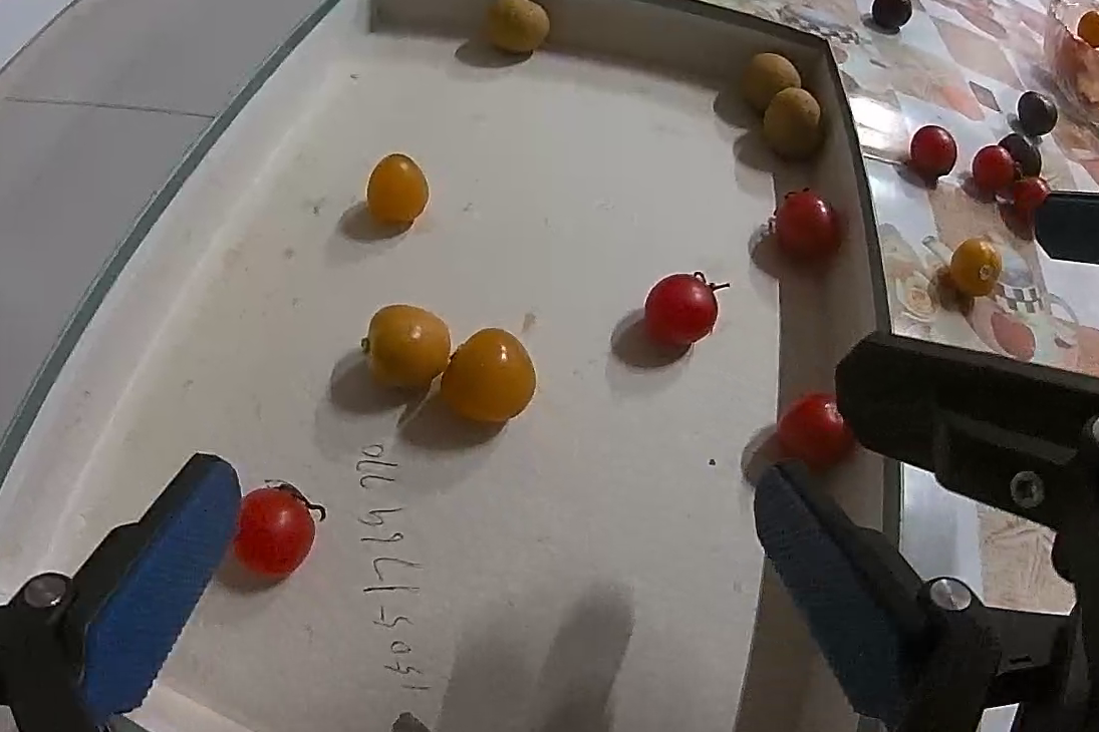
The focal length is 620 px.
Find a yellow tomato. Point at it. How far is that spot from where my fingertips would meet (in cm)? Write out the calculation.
Where the fingertips would meet: pixel (493, 444), depth ≈ 13.1 cm
Yellow tomato: pixel (490, 377), depth ≈ 14.4 cm
Ahead = object depth - fingertip depth = 14.4 - 13.1 = 1.3 cm
Right of the fingertips ≈ -0.1 cm
Down from the fingertips ≈ -1.3 cm
Total distance = √(ahead² + right² + down²) = √(1.3² + (-0.1)² + (-1.3)²) = 1.8 cm
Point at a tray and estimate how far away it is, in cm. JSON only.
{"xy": [557, 599], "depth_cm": 12.9}
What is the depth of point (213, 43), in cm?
123.0
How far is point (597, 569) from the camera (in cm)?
13.3
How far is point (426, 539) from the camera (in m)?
0.14
